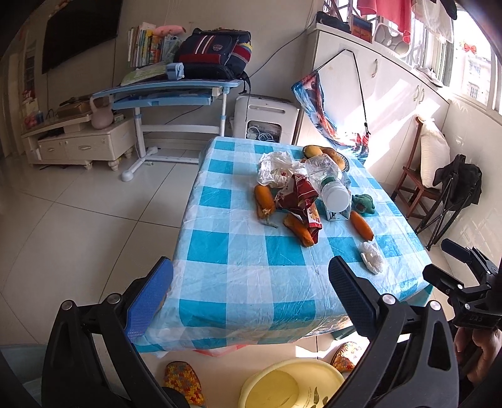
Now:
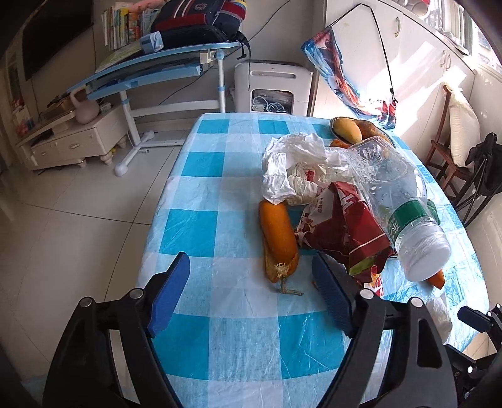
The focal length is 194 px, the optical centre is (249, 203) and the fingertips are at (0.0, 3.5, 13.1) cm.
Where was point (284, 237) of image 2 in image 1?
[267, 198]
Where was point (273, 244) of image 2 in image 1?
[262, 202]
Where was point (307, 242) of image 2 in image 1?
[280, 205]
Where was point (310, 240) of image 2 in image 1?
[282, 204]
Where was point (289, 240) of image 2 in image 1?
[270, 200]
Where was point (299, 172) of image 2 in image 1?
[277, 173]
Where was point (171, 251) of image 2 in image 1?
[206, 204]
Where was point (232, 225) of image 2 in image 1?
[240, 196]
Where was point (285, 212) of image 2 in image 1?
[268, 189]
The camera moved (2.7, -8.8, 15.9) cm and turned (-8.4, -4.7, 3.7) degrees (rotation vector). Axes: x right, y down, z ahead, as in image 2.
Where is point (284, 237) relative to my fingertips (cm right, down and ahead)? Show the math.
Match in image 1: (267, 198)
Lens distortion: small
Without the rotation = (267, 198) rotated by (8.4, 4.7, -3.7) degrees = (282, 167)
Shift in y = 167 - 237 = -70 px
Pixels from centre = 167 - 203 = -36 px
Depth = (focal length * move down - pixels from centre * move ahead) / shift = (194 * (-8.8) - (-36) * 15.9) / (-70) = (-1707.2 - (-572.4)) / (-70) = -1134.8 / (-70) = 16.2 cm
Right of the camera = (x - centre x) * depth / focal length = (284 - 249) * 16.2 / 194 = 2.9 cm
Down from the camera = (y - centre y) * depth / focal length = (237 - 203) * 16.2 / 194 = 2.8 cm
From the fingertips = (right, down, depth) - fingertips = (2.9, 2.8, 16.2) - (0.0, 3.5, 13.1) = (2.9, -0.7, 3.1) cm
Between the fingers? no
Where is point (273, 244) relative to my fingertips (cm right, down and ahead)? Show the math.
Match in image 1: (262, 202)
Lens distortion: small
Without the rotation = (262, 202) rotated by (8.4, 4.7, -3.7) degrees = (277, 172)
Shift in y = 172 - 244 = -72 px
Pixels from centre = 172 - 203 = -31 px
Depth = (focal length * move down - pixels from centre * move ahead) / shift = (194 * (-8.8) - (-31) * 15.9) / (-72) = (-1707.2 - (-492.9)) / (-72) = -1214.3 / (-72) = 16.9 cm
Right of the camera = (x - centre x) * depth / focal length = (273 - 249) * 16.9 / 194 = 2.1 cm
Down from the camera = (y - centre y) * depth / focal length = (244 - 203) * 16.9 / 194 = 3.6 cm
From the fingertips = (right, down, depth) - fingertips = (2.1, 3.6, 16.9) - (0.0, 3.5, 13.1) = (2.1, 0.1, 3.8) cm
Between the fingers? no
